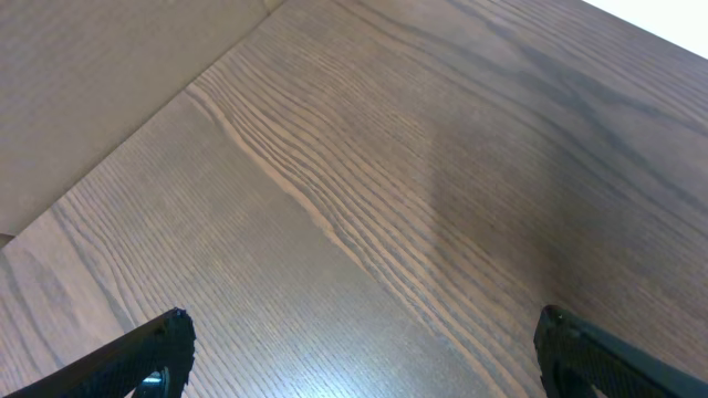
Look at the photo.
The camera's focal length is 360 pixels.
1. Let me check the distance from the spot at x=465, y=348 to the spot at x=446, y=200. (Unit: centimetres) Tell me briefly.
12.2 centimeters
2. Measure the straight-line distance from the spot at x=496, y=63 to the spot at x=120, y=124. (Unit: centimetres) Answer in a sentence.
It comes to 40.4 centimeters.
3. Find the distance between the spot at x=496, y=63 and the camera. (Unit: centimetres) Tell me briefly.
35.6 centimeters or so.
